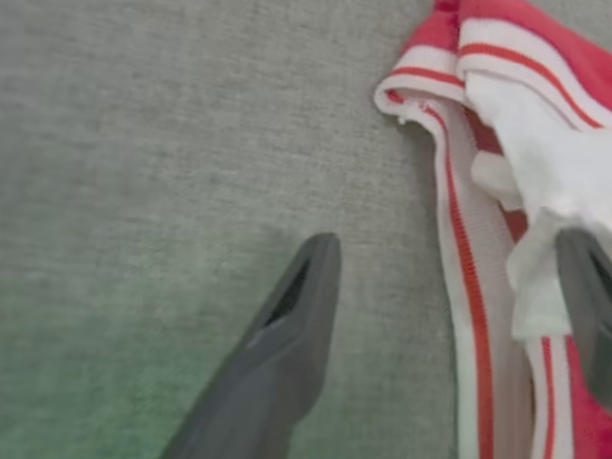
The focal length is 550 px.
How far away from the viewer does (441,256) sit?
0.459 ft

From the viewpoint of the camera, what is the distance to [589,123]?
129 millimetres

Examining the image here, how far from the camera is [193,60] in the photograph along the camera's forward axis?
0.14 m

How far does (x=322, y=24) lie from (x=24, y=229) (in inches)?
3.44

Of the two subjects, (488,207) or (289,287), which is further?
(488,207)

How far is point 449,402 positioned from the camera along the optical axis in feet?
0.43

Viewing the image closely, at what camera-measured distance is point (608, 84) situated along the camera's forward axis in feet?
0.50

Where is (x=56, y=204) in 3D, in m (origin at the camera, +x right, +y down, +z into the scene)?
(-0.048, -0.006, 0.123)

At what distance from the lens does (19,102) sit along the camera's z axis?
0.13 m

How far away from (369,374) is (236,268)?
1.46 inches

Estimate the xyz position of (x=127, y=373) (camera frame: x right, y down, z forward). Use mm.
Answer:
(-32, 26, 117)

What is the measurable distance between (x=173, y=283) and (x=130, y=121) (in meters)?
0.04

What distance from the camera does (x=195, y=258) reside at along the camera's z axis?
0.413 ft

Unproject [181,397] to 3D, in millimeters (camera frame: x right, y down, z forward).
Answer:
(-22, 31, 118)

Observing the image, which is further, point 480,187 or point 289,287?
point 480,187

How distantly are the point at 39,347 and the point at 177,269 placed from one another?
0.03m

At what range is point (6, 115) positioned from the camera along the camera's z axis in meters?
0.13

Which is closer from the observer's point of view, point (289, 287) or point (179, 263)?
point (289, 287)

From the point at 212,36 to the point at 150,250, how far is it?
57 millimetres

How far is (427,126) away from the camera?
0.14 m

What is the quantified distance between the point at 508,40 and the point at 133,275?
0.337ft
